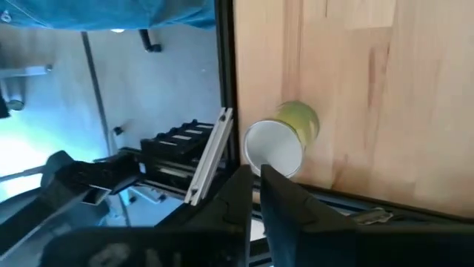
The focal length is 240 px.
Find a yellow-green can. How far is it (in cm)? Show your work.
Location: (278, 137)
Opposite edges: (252, 124), (304, 151)
Size in pixels = √((304 - 252)² + (151 - 124)²) = 59 px
True size ≈ 6.1 cm
Depth = focal length · true size / size in pixels = 240 · 6.1 / 59 = 24.8 cm
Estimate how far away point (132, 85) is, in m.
1.644
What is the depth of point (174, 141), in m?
0.515
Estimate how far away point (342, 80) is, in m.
0.285
